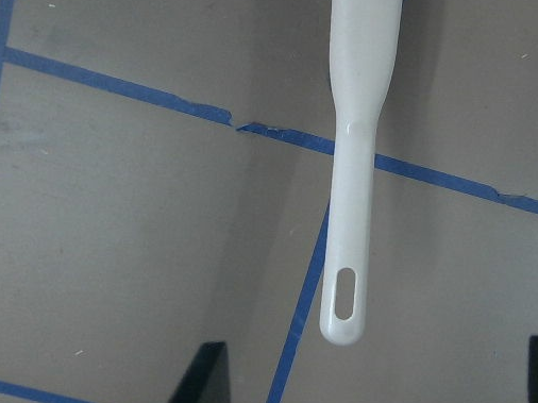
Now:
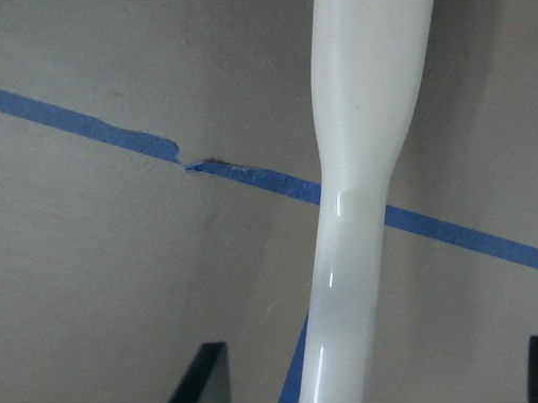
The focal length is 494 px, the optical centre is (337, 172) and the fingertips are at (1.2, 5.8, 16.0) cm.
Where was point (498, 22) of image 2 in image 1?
[442, 30]
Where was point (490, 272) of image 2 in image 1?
[444, 199]
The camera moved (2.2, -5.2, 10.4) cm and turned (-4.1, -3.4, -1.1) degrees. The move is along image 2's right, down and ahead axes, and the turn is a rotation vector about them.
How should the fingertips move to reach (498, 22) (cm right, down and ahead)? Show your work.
Match in image 1: (442, 30)
Lens distortion: small, but there's too little parallax to triangulate reliably
Depth by eye: about 20.6 cm
Right of the camera = (x - centre x) * depth / focal length = (498 - 337) * 20.6 / 494 = 6.7 cm
Down from the camera = (y - centre y) * depth / focal length = (22 - 172) * 20.6 / 494 = -6.3 cm
Offset = (right, down, depth) - fingertips = (6.7, -6.3, 20.6) - (1.2, 5.8, 16.0) = (5.5, -12.1, 4.6) cm
Would the fingertips close on that exact spot? no
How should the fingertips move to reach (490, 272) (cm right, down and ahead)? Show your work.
Match in image 1: (444, 199)
Lens distortion: small
With the camera's turn undone = (444, 199) rotated by (4.1, 3.4, 1.1) degrees = (475, 166)
Parallax in y = 166 - 272 = -106 px
Pixels from centre = 166 - 172 = -6 px
Depth = (focal length * move down - pixels from centre * move ahead) / parallax = (494 * (-5.2) - (-6) * 10.4) / (-106) = (-2568.8 - (-62.4)) / (-106) = -2506.4 / (-106) = 23.6 cm
Right of the camera = (x - centre x) * depth / focal length = (490 - 337) * 23.6 / 494 = 7.3 cm
Down from the camera = (y - centre y) * depth / focal length = (272 - 172) * 23.6 / 494 = 4.8 cm
Offset = (right, down, depth) - fingertips = (7.3, 4.8, 23.6) - (1.2, 5.8, 16.0) = (6.1, -1.0, 7.6) cm
Would the fingertips close on that exact spot? no
